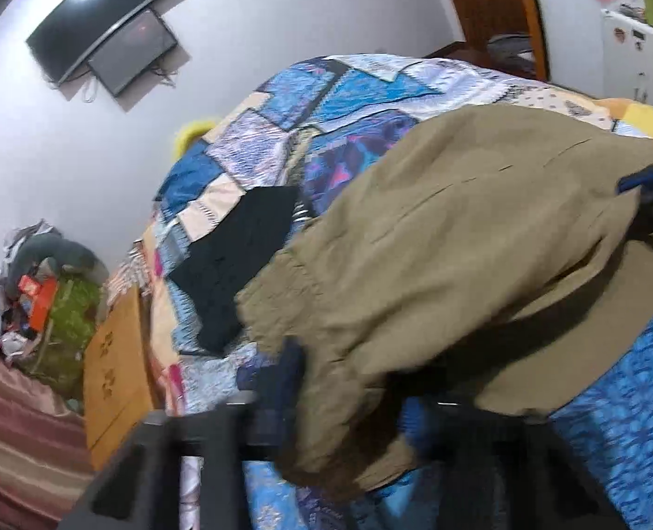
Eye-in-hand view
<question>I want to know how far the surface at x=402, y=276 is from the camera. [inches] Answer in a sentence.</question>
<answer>Seen from the camera, the surface at x=402, y=276 lies at a depth of 3.6 in.</answer>
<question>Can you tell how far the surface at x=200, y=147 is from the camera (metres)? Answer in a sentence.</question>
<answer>The camera is separated from the surface at x=200, y=147 by 0.696 m.</answer>
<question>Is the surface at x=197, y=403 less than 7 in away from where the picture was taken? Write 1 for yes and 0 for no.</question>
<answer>0</answer>
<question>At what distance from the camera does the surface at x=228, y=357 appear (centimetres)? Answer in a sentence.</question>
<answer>In this image, the depth of the surface at x=228, y=357 is roughly 34.6 cm.</answer>
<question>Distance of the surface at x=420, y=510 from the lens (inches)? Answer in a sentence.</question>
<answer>The surface at x=420, y=510 has a depth from the camera of 3.4 in.</answer>
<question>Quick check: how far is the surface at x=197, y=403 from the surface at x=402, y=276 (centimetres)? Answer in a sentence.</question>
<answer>The distance of the surface at x=197, y=403 from the surface at x=402, y=276 is about 35.2 cm.</answer>
